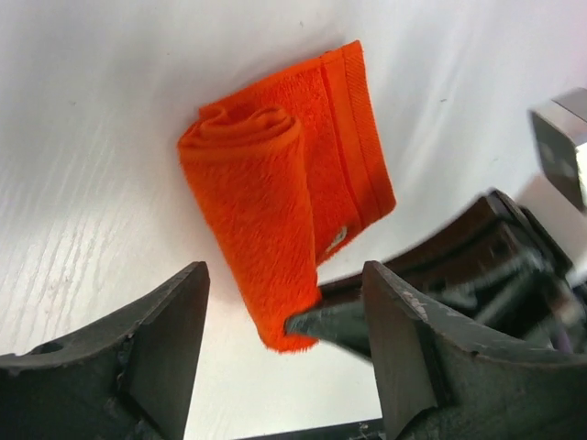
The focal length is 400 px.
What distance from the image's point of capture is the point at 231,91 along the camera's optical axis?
20.4 cm

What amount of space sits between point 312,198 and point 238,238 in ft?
0.24

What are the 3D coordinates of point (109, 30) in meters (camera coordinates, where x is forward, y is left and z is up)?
(0.160, 0.075, 0.077)

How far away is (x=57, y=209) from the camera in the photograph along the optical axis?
166 millimetres

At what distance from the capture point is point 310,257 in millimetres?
199

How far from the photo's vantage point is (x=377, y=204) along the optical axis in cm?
27.6

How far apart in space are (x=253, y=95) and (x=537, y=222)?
15.6 centimetres

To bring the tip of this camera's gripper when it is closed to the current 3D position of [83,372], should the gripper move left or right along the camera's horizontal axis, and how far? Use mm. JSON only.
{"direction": "left", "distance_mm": 28}

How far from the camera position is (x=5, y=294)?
6.40 inches

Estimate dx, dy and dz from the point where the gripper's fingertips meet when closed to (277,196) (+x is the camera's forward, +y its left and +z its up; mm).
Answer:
(30, 4, 30)

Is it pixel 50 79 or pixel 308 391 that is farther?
pixel 308 391

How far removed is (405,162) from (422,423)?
261 millimetres

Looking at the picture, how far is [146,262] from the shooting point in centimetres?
20.0

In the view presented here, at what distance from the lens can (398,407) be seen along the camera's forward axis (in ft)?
0.34

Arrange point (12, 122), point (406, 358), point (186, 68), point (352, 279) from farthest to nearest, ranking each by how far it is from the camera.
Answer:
point (352, 279) → point (186, 68) → point (12, 122) → point (406, 358)

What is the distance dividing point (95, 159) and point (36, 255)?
0.156 ft

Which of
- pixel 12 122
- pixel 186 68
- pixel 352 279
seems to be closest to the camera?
pixel 12 122

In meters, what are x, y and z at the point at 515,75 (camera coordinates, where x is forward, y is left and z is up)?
(0.406, -0.228, 0.148)

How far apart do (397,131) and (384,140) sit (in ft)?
0.05

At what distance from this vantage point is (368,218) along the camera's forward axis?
27.5cm

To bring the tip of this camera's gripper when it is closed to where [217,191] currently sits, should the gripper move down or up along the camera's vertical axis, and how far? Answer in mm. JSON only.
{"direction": "up", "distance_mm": 32}

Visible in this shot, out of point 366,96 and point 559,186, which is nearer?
point 559,186

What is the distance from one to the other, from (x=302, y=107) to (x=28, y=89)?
0.13 m

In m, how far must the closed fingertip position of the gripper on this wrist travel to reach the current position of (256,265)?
0.04

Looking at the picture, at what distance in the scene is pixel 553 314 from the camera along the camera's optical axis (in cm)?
16.8

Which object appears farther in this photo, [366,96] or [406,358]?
[366,96]

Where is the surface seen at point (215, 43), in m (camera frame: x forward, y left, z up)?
(0.191, 0.037, 0.085)
